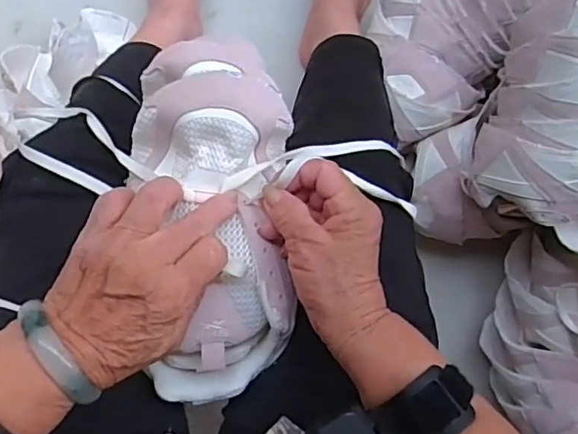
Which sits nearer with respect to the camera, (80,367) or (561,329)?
(80,367)

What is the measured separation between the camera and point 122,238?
0.316 metres

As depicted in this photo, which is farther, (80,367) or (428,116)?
(428,116)

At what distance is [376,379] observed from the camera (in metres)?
0.312

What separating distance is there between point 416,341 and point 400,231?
4.42 inches

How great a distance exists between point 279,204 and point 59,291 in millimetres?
138

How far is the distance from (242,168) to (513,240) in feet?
1.533

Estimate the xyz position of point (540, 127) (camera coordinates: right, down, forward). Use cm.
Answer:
(24.6, -8.7, 52.8)

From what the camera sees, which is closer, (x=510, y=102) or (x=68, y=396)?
(x=68, y=396)

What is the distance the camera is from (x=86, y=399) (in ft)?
1.020

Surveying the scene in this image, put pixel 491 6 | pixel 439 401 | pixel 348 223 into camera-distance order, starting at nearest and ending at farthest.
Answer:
pixel 439 401
pixel 348 223
pixel 491 6

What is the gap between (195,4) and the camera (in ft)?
2.315

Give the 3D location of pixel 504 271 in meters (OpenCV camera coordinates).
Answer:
(0.277, 0.069, 0.695)

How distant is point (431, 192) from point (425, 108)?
0.098 m

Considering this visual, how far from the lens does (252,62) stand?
1.349ft

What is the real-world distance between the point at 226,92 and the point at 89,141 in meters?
0.124

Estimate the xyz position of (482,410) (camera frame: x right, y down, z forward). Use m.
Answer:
(0.108, 0.108, 0.303)

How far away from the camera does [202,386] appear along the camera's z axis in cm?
39.7

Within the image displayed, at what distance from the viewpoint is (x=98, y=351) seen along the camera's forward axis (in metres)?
0.305

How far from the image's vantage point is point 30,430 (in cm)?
29.1

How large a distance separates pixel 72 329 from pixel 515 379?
541mm

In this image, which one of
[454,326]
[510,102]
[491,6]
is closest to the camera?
[510,102]

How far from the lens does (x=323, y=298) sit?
1.059 feet
